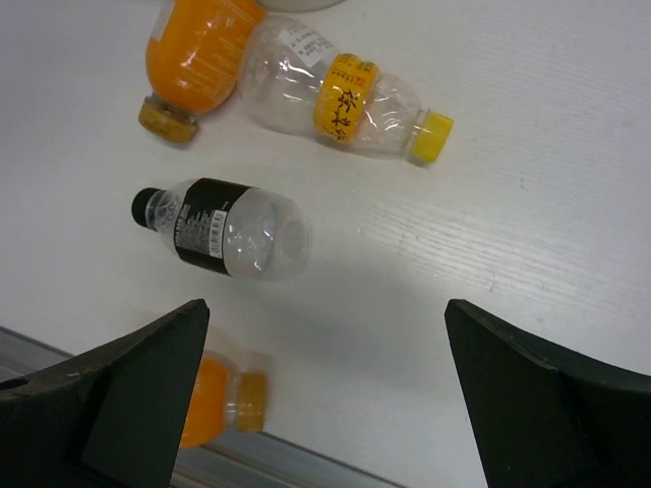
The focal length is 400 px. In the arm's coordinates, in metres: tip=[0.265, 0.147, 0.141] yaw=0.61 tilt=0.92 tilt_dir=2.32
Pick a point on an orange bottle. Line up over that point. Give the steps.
Orange bottle: pixel (199, 36)
Going straight down, the gripper lands at: (363, 290)
Offset right in the picture: about -0.098 m
Offset up in the picture: about 0.169 m
Picture right, in the arm's axes = (cos(yaw), sin(yaw)) = (cos(0.61), sin(0.61)) = (0.820, 0.573)
Picture up, in the arm's axes = (-sin(yaw), cos(yaw)) = (-0.573, 0.820)
Move = offset right * picture right + offset up * picture up = -0.098 * (0.820, 0.573) + 0.169 * (-0.573, 0.820) = (-0.177, 0.082) m
Target = tip + move = (0.265, 0.147) + (-0.177, 0.082) = (0.088, 0.229) m
Length of the move = sqrt((-0.177)^2 + 0.082^2) = 0.195 m
Already lined up (within 0.02 m)? 0.195 >= 0.02, so no
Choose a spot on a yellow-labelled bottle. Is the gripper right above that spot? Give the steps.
Yellow-labelled bottle: pixel (301, 86)
Going straight down, the gripper lands at: (363, 290)
Offset right in the picture: about -0.034 m
Offset up in the picture: about 0.136 m
Picture right, in the arm's axes = (cos(yaw), sin(yaw)) = (cos(0.61), sin(0.61)) = (0.820, 0.573)
Picture up, in the arm's axes = (-sin(yaw), cos(yaw)) = (-0.573, 0.820)
Move = offset right * picture right + offset up * picture up = -0.034 * (0.820, 0.573) + 0.136 * (-0.573, 0.820) = (-0.106, 0.092) m
Target = tip + move = (0.265, 0.147) + (-0.106, 0.092) = (0.159, 0.239) m
Length of the move = sqrt((-0.106)^2 + 0.092^2) = 0.140 m
Lined up (within 0.02 m)? 0.140 >= 0.02, so no
